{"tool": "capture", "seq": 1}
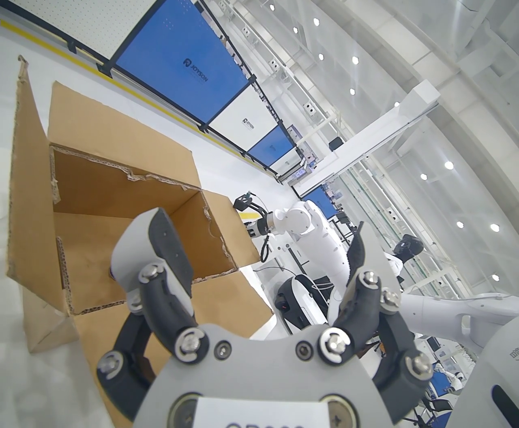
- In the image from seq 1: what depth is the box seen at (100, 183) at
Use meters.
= 0.34
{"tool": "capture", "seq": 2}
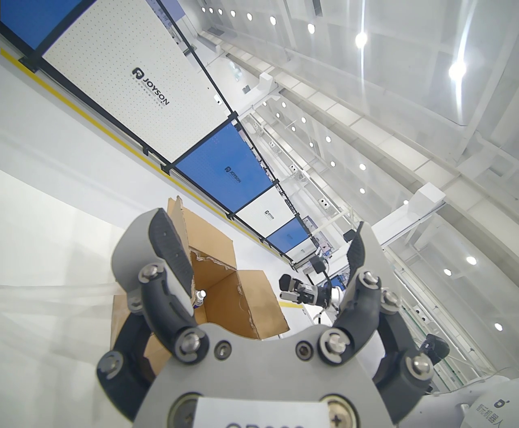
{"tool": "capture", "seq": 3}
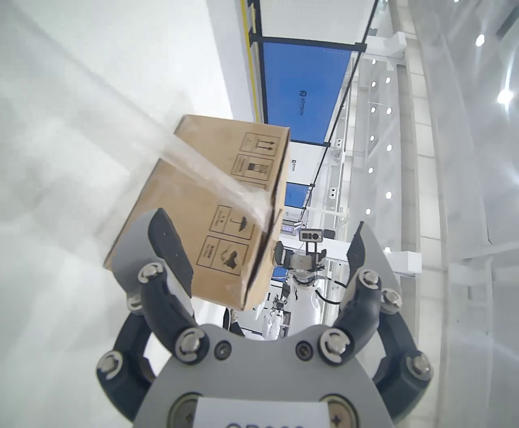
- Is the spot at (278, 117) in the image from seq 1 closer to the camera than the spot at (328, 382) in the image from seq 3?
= No.
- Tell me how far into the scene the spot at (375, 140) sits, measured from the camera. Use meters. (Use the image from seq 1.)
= 5.81
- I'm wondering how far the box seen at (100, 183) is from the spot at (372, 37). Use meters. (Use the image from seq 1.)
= 8.02
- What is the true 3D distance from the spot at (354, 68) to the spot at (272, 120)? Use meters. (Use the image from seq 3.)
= 1.30
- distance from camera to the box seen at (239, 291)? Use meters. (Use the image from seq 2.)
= 0.62
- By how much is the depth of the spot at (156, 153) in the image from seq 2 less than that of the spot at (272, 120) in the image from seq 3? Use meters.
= 0.66
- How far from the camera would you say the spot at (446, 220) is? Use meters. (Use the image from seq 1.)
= 6.64
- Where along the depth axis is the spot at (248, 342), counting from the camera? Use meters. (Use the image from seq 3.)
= 0.06
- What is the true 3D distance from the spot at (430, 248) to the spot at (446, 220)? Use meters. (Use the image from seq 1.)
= 1.16
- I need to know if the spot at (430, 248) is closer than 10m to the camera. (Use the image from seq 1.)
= Yes.
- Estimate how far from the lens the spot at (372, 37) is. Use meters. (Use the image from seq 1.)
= 5.35
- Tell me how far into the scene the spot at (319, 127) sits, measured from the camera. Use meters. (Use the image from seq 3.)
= 2.92
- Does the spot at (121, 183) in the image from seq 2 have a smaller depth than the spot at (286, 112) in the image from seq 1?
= Yes.
